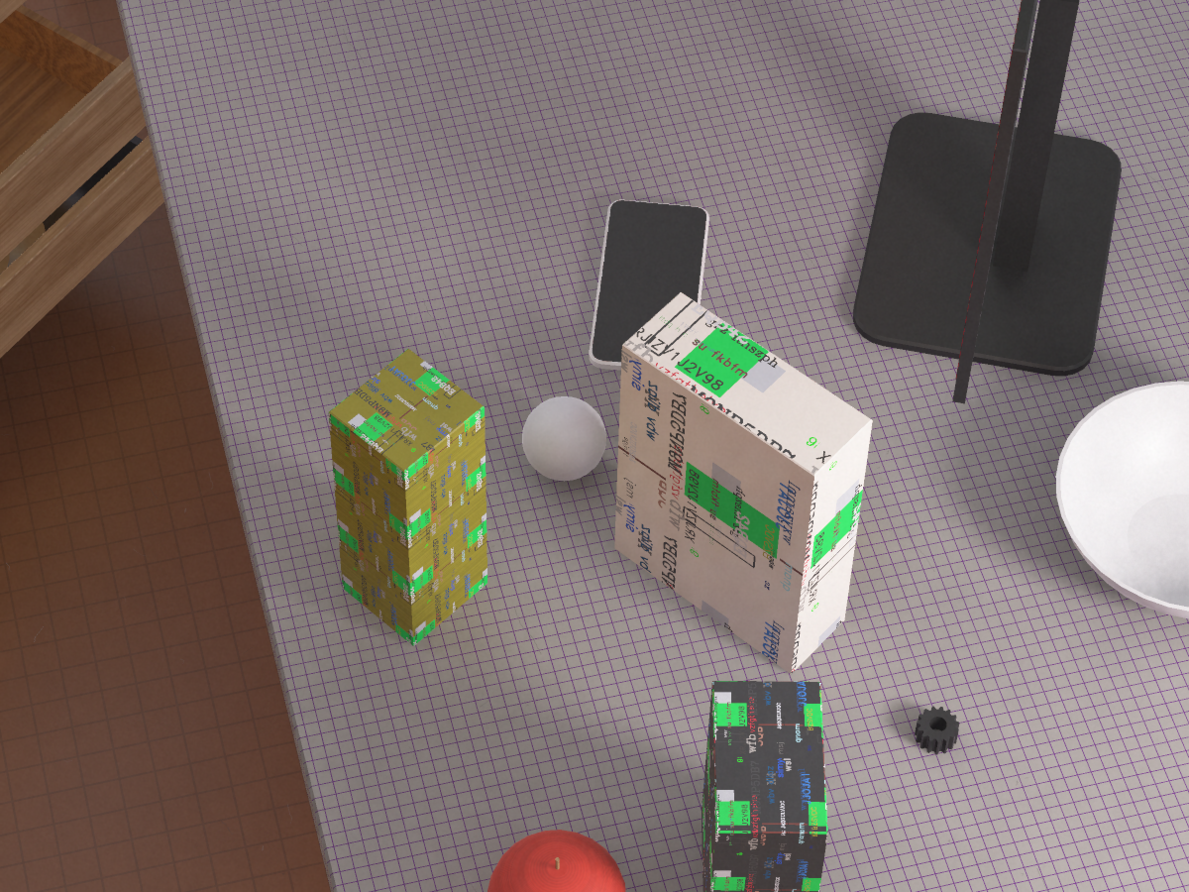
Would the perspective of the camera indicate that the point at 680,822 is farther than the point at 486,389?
No

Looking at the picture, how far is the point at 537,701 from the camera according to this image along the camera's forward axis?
2.109 meters

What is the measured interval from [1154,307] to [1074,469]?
7.61 inches

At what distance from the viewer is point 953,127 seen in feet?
7.870

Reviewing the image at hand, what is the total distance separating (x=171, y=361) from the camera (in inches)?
119.75

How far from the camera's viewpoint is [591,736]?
6.867 ft

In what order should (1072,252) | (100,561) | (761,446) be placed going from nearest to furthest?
(761,446) < (1072,252) < (100,561)

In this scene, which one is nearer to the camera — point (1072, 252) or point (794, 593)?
point (794, 593)

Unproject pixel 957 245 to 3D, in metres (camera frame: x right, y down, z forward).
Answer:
(0.259, -0.143, 2.331)

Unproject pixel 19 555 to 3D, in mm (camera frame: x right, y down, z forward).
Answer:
(-512, 97, 2908)

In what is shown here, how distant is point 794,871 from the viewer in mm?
1912

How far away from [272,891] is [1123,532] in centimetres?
86.8

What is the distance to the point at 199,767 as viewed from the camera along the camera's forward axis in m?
2.781

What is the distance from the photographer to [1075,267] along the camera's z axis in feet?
7.614

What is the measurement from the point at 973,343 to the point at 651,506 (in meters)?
0.239

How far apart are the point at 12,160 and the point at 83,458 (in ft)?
0.912

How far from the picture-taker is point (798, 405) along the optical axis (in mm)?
1979
